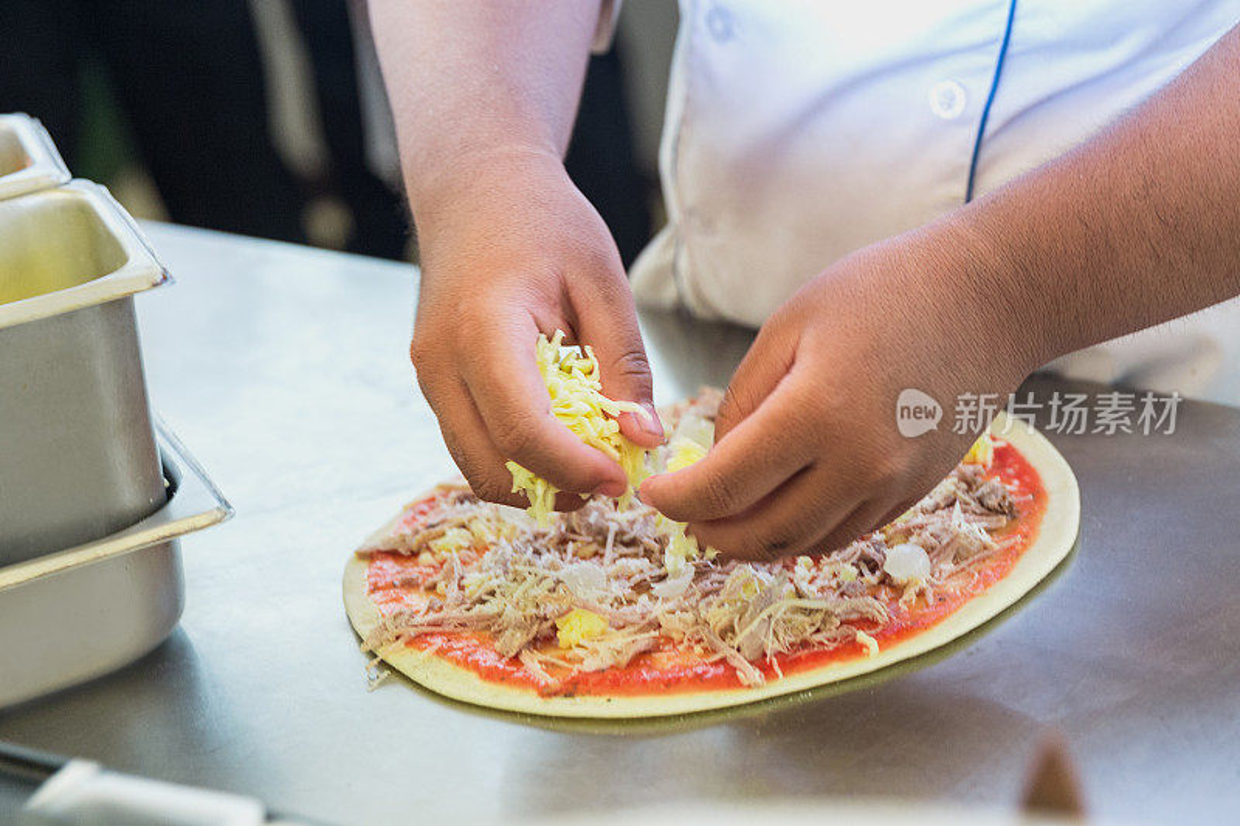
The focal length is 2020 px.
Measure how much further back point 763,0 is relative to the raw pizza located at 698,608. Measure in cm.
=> Point 763,0 sits 17.5 cm further back.
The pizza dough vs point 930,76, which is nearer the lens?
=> The pizza dough, it seems.
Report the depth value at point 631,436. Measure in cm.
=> 81.5 cm.
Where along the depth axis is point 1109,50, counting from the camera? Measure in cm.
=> About 92.5 cm from the camera.
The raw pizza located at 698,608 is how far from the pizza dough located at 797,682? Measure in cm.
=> Just about 6.1 cm.
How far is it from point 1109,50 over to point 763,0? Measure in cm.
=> Close to 18.2 cm.
